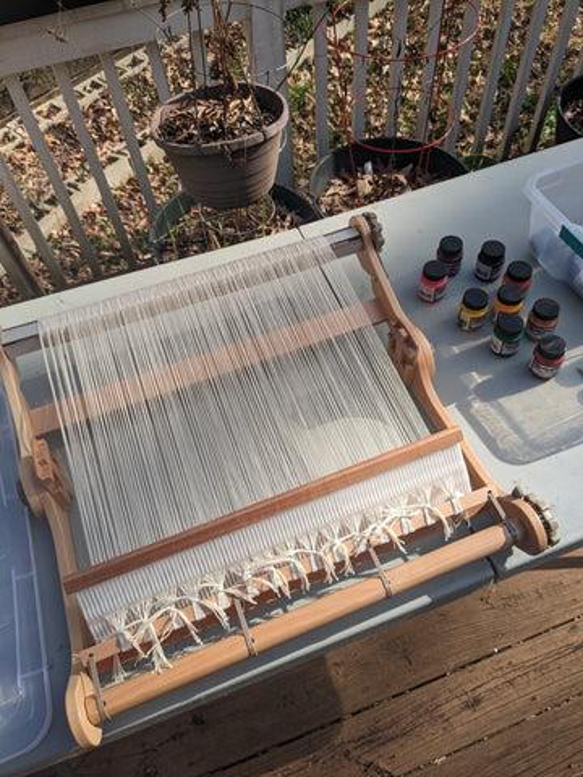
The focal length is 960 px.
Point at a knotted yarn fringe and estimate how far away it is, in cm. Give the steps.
Pixel: (266, 577)
Edge pixels: (120, 641), (457, 499)
Apparent span = √((457 − 120)² + (641 − 499)²) = 366 px
Real span ≈ 48.4 cm
Distance from the camera = focal length × real span / apparent span = 960 × 48.4 / 366 = 127.0 cm
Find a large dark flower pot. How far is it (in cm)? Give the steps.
Pixel: (382, 154)
Edge pixels: (314, 167), (462, 162)
Apparent span = √((462 − 314)² + (167 − 162)²) = 148 px
Real span ≈ 34.8 cm
Distance from the camera = focal length × real span / apparent span = 960 × 34.8 / 148 = 225.7 cm
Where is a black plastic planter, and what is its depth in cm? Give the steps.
Pixel: (187, 204)
Edge pixels: (153, 224), (313, 203)
Apparent span = √((313 − 153)² + (224 − 203)²) = 161 px
Real span ≈ 37.3 cm
Distance from the camera = focal length × real span / apparent span = 960 × 37.3 / 161 = 222.4 cm
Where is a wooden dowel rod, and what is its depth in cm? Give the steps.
Pixel: (303, 622)
Edge pixels: (89, 713), (520, 528)
Apparent span = √((520 − 89)² + (713 − 528)²) = 469 px
Real span ≈ 60.9 cm
Distance from the camera = focal length × real span / apparent span = 960 × 60.9 / 469 = 124.7 cm
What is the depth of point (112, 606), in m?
1.248
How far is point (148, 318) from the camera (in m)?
1.401
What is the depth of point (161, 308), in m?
1.406
